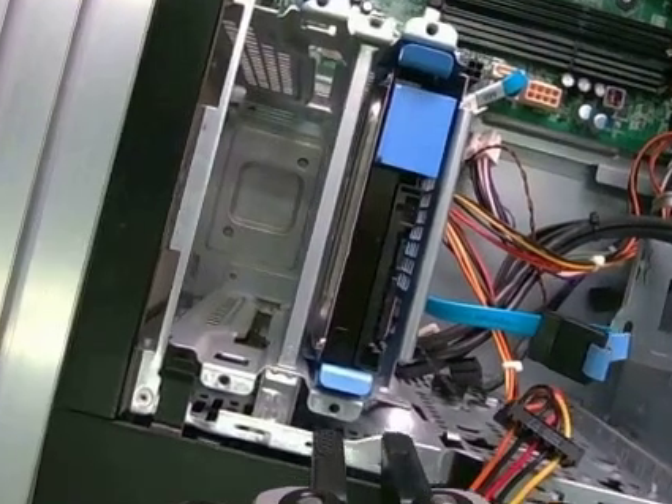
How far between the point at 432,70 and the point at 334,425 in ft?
0.39

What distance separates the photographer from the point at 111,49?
0.34 m

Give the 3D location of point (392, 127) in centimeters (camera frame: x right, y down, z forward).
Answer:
(1.8, -4.0, 19.8)

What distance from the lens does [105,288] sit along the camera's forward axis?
180 millimetres

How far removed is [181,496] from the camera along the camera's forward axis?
186mm

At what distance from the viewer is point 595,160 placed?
1.164 ft

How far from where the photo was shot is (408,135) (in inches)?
7.82

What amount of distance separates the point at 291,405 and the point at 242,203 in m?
0.17

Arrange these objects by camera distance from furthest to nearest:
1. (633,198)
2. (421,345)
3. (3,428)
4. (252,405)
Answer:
(3,428) → (633,198) → (421,345) → (252,405)

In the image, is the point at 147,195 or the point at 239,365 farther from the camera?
the point at 239,365

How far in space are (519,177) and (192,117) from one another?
0.748ft

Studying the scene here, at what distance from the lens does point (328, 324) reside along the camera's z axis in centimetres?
20.7

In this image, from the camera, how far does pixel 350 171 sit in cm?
20.6

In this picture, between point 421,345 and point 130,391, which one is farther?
point 421,345

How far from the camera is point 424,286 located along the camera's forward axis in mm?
213

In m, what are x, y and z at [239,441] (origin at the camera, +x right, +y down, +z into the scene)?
(-0.029, 0.057, 0.191)

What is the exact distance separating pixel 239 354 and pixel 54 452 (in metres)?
0.07

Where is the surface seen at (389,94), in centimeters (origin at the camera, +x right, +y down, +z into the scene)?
(1.7, -5.1, 20.0)

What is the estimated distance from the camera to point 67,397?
18.2cm

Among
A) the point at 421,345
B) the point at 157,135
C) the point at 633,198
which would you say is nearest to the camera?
the point at 157,135

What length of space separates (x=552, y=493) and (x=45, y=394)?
0.927 ft

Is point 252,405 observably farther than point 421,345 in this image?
No

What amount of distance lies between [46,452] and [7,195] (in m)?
0.21
